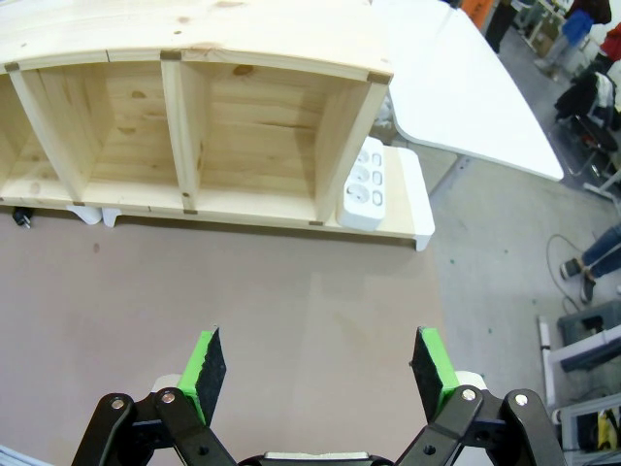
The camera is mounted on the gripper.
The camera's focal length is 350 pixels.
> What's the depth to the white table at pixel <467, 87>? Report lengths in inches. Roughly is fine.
39 inches
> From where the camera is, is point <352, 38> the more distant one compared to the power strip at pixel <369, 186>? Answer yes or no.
no
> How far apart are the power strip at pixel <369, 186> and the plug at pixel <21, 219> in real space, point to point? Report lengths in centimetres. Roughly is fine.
61 centimetres
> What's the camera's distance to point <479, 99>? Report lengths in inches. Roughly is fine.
38 inches
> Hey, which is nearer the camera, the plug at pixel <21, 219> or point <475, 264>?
the plug at pixel <21, 219>
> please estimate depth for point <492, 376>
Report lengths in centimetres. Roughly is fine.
150 centimetres
